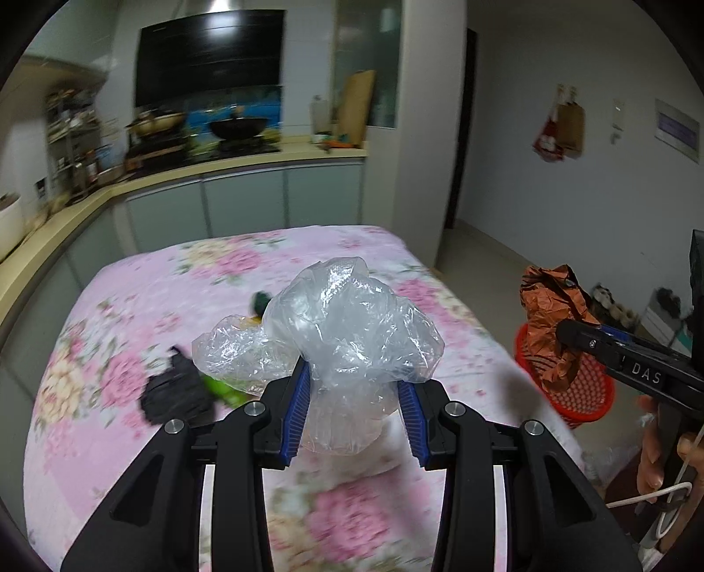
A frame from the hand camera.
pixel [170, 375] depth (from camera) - 18.5 centimetres
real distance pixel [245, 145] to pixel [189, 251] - 98.3 centimetres
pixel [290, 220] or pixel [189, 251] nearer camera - Pixel [189, 251]
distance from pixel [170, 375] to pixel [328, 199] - 116.2 centimetres
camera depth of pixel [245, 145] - 114.4 centimetres
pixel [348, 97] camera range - 112.0 centimetres
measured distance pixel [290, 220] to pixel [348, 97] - 71.4 centimetres
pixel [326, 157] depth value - 110.3 centimetres
